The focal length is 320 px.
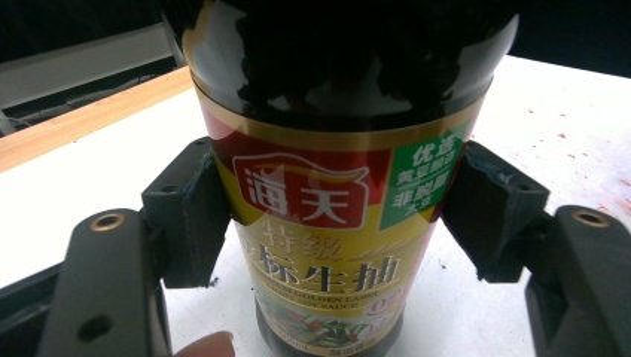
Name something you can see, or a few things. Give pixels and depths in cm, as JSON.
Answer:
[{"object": "soy sauce bottle", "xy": [328, 207], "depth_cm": 7.7}]

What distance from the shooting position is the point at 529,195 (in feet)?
0.248

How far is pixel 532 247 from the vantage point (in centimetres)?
7.8

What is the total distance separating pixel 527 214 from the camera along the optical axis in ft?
0.254

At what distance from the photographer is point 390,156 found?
0.069 metres

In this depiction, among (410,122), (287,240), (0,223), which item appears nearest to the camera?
(410,122)

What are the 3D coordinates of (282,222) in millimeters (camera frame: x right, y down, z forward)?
(-9, 11, 83)

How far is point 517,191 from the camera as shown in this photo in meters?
0.076

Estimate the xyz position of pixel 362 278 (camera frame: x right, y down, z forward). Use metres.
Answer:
(0.014, 0.030, 0.098)

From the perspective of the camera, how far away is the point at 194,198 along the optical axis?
7.7 cm

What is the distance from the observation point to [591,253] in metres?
0.062

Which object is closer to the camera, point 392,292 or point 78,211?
point 392,292

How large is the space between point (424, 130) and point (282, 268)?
5.3cm

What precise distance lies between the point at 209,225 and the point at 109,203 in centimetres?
20.9

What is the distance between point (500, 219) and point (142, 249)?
8.1 cm

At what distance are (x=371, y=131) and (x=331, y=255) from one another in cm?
4.0

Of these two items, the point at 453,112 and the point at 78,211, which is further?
the point at 78,211

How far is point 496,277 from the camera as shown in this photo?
0.278ft
